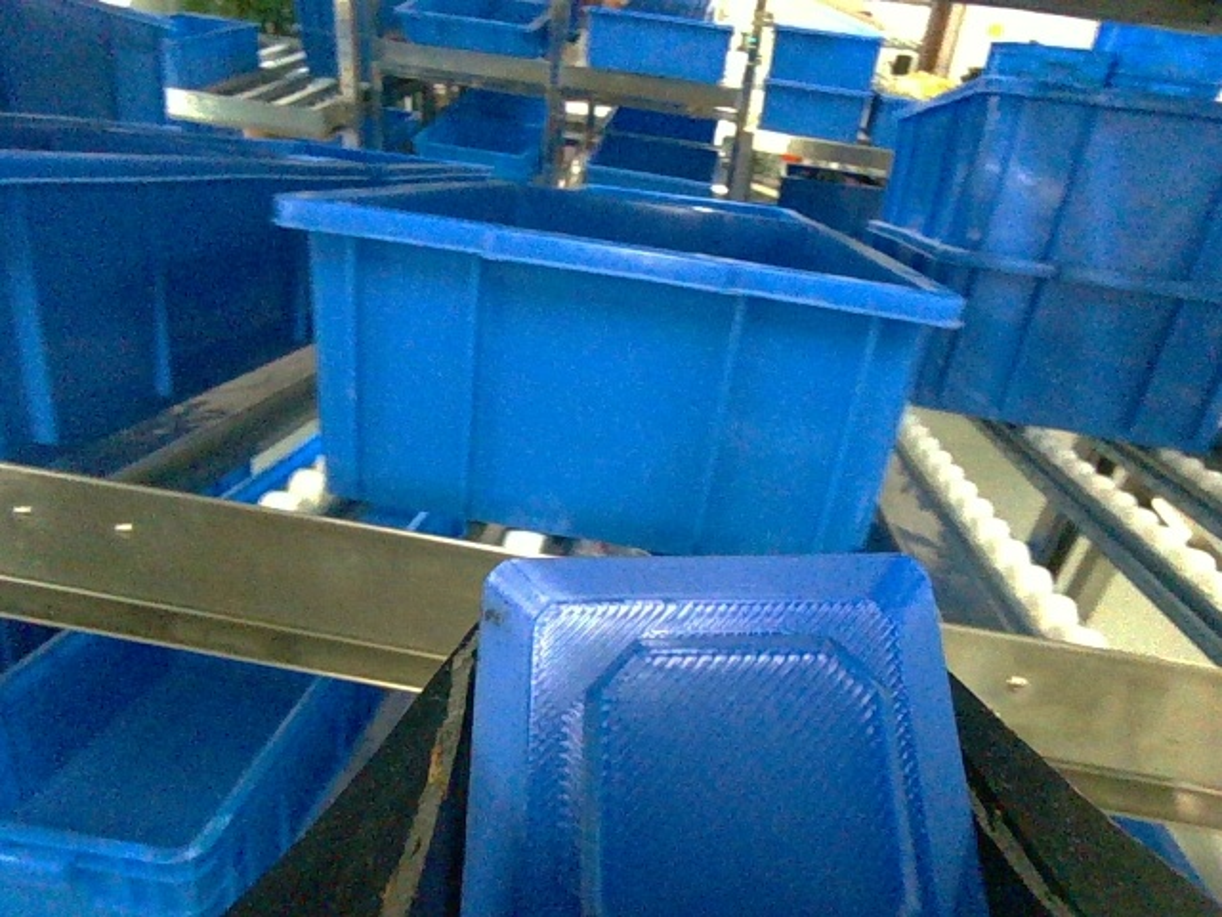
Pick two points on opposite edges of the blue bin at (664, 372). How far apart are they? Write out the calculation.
True size ≈ 30.7 cm
Opposite edges: (318, 333), (904, 400)
Apparent size = sqrt((904 - 318)^2 + (400 - 333)^2) = 590 px
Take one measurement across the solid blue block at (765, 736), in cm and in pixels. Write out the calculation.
True size ≈ 4.3 cm
Opposite edges: (474, 736), (955, 736)
Apparent size = 955 - 474 = 481 px
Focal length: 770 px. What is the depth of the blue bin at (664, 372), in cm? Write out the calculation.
Depth = focal length * true size / apparent size = 770 * 30.7 / 590 = 40.1 cm
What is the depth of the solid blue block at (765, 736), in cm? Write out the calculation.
Depth = focal length * true size / apparent size = 770 * 4.3 / 481 = 6.9 cm
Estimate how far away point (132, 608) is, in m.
0.428
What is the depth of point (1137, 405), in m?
0.795
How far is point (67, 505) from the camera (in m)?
0.407
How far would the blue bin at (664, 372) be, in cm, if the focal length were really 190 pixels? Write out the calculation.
Depth = focal length * true size / apparent size = 190 * 30.7 / 590 = 9.9 cm
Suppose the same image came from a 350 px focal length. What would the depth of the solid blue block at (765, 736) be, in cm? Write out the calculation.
Depth = focal length * true size / apparent size = 350 * 4.3 / 481 = 3.1 cm
